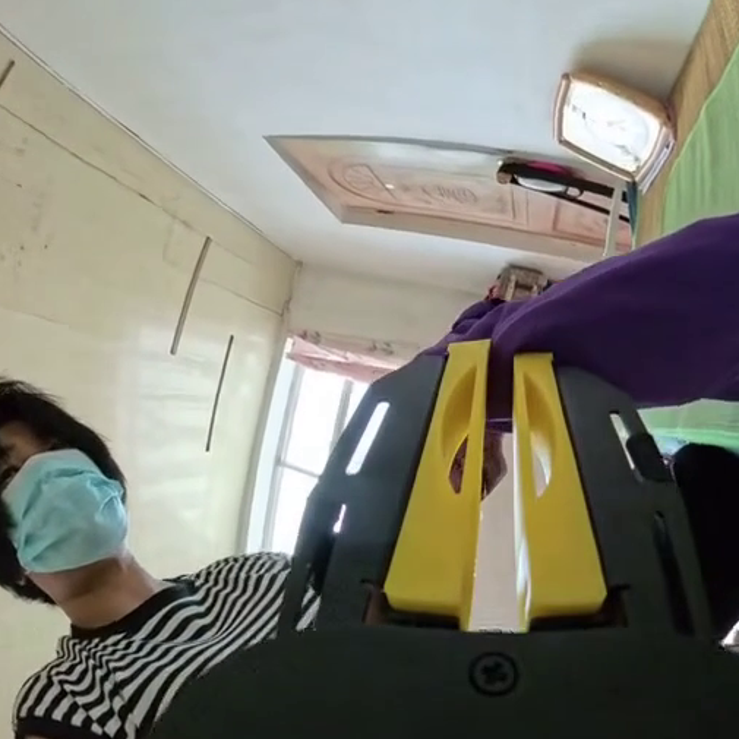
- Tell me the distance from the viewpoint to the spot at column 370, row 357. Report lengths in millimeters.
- approx. 3531 mm
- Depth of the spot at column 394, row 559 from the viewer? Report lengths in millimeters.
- approx. 68 mm
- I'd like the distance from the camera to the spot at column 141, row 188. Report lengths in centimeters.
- approx. 216.5 cm
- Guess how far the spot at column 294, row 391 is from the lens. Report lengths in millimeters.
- approx. 3923 mm
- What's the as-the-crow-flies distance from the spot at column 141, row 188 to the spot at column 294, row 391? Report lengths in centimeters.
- approx. 224.6 cm
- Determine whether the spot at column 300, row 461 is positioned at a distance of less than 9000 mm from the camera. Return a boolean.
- true
